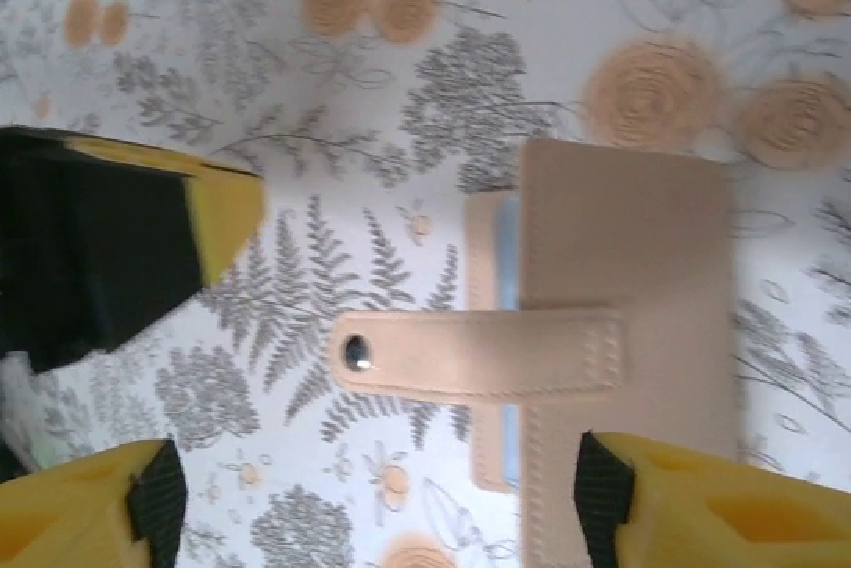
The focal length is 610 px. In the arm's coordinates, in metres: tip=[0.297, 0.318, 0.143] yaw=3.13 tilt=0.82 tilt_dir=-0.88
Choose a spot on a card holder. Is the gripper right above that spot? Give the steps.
Card holder: at (614, 341)
Going straight down, the gripper lands at: (533, 411)
Gap right in the image ~ 0.015 m
Gap up in the image ~ 0.016 m
Image right, in the arm's axes = (cos(yaw), sin(yaw)) = (cos(3.13), sin(3.13)) = (-1.000, 0.012)
Image up, in the arm's axes = (-sin(yaw), cos(yaw)) = (-0.012, -1.000)
Move = gap right * image right + gap up * image up = 0.015 * (-1.000, 0.012) + 0.016 * (-0.012, -1.000) = (-0.015, -0.016) m
Goal = tip + move = (0.297, 0.318) + (-0.015, -0.016) = (0.282, 0.302) m
Length of the move = sqrt((-0.015)**2 + (-0.016)**2) = 0.022 m
Lined up (within 0.02 m)? 0.022 >= 0.02, so no
